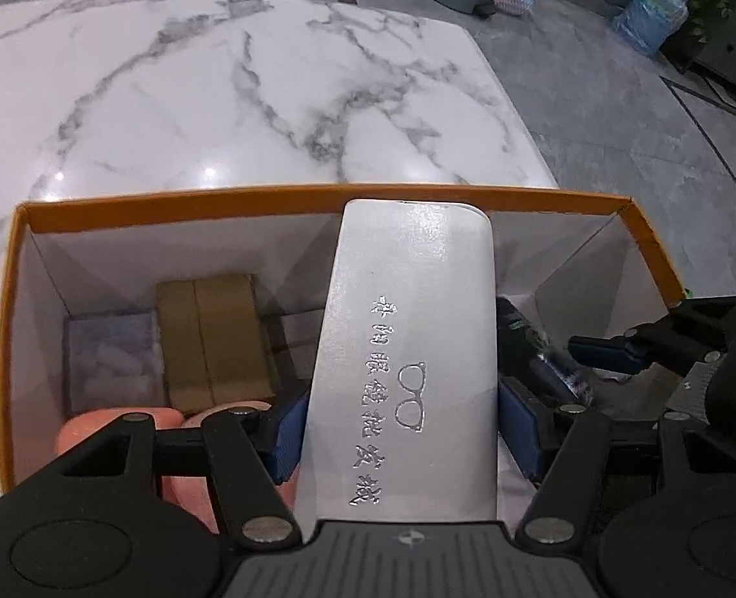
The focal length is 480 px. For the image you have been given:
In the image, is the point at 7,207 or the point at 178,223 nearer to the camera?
the point at 178,223

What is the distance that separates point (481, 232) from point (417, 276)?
0.087ft

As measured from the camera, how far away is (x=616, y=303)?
0.881 ft

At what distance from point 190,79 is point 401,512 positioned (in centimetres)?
32.5

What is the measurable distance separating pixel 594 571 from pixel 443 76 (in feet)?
1.428

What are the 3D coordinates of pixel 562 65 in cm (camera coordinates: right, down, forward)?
(67.3, -82.1, 145.6)

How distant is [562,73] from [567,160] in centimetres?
50.9

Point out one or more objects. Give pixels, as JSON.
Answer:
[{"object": "white glasses case", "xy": [412, 361]}]

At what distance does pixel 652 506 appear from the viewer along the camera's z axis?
59 millimetres

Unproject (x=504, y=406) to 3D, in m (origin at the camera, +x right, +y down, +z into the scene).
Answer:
(0.036, 0.029, 0.124)

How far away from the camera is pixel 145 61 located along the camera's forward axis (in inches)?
12.21

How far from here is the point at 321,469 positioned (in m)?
0.120

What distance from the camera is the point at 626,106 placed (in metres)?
1.473

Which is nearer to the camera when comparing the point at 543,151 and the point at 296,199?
the point at 296,199

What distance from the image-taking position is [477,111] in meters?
0.398

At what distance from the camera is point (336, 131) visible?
33.0 centimetres

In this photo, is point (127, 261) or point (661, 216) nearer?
point (127, 261)

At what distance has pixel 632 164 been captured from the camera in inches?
49.75
